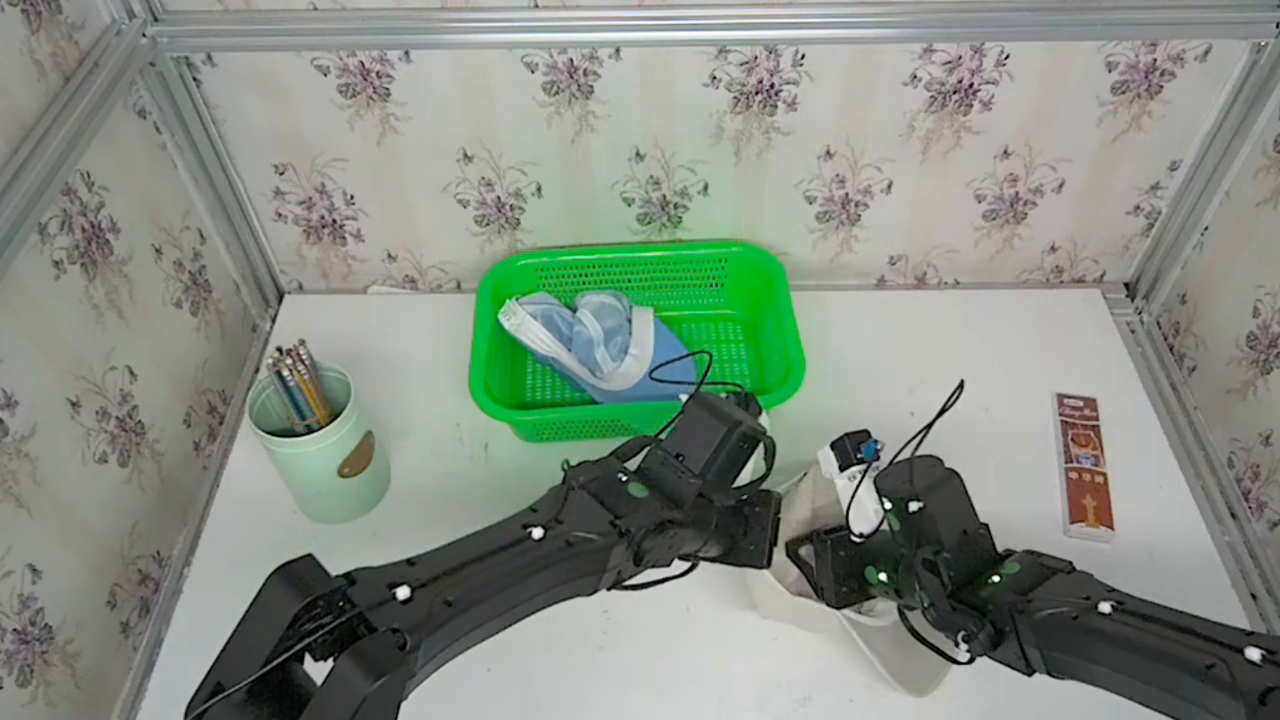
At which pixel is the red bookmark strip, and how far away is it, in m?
(1085, 488), 1.022 m
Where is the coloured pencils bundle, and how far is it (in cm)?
(303, 392), 92.3 cm
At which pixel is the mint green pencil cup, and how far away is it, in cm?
(336, 471), 93.8 cm
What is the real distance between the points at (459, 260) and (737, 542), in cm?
63.7
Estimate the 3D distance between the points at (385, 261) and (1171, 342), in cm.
106.0
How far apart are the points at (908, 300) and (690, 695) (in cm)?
63.1
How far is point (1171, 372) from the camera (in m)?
1.212
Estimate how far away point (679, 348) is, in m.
1.120
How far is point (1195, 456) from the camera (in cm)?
109.4
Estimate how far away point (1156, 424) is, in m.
1.099
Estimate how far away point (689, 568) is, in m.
0.747
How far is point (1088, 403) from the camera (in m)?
1.096
